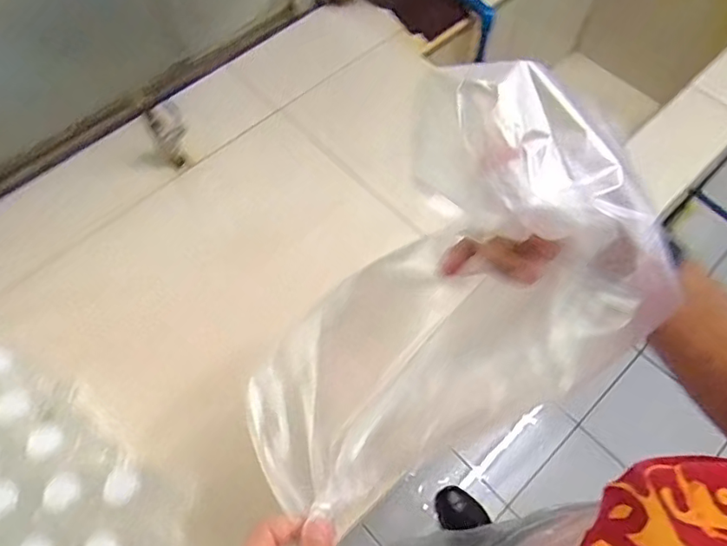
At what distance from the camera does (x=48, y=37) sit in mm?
873

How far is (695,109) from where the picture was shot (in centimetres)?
114.2

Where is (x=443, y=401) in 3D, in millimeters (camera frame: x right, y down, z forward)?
(54, 86, 364)

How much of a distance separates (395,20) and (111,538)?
1038 millimetres

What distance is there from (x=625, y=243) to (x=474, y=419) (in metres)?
0.15

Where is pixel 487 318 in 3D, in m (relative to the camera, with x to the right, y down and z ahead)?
(0.080, 0.029, 0.350)

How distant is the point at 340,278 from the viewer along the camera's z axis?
38.29 inches

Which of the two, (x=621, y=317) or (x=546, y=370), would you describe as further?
(x=546, y=370)

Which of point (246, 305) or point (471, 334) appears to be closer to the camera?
point (471, 334)

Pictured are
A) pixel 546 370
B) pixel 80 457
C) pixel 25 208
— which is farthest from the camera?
pixel 25 208

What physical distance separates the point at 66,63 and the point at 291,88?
0.39 meters

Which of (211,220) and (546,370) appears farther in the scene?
(211,220)

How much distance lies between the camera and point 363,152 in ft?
3.20

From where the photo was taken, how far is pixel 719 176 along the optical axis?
208.2 cm

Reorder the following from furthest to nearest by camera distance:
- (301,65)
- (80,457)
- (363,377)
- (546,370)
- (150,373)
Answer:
(301,65), (150,373), (80,457), (363,377), (546,370)

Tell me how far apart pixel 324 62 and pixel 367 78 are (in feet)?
0.52

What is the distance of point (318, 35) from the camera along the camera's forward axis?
1.10 meters

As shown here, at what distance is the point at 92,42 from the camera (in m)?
0.92

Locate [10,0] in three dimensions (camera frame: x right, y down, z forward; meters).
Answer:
(-0.533, -0.412, 0.819)

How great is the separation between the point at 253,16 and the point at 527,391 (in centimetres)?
98.0

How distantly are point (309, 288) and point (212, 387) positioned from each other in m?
0.25

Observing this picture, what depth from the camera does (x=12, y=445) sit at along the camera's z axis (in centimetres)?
59.1

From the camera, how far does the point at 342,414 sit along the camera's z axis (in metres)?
0.43
